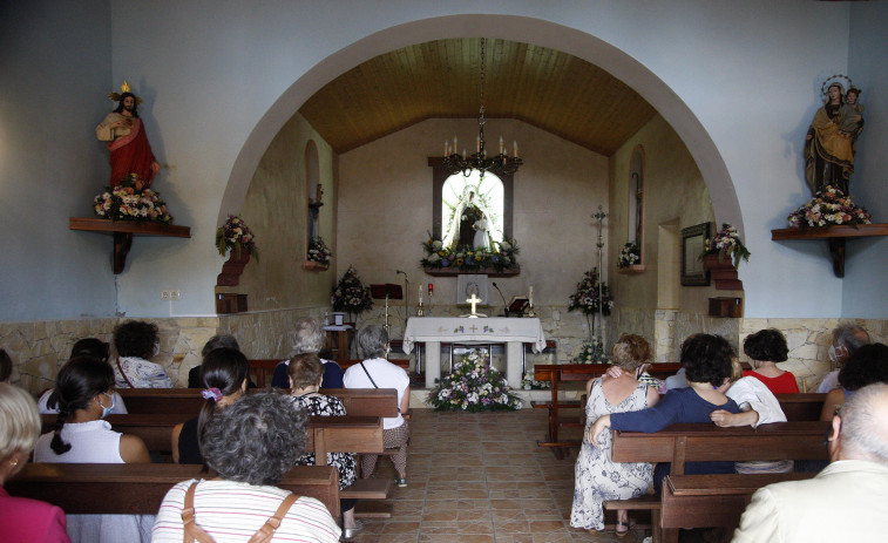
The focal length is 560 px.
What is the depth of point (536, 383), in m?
7.32
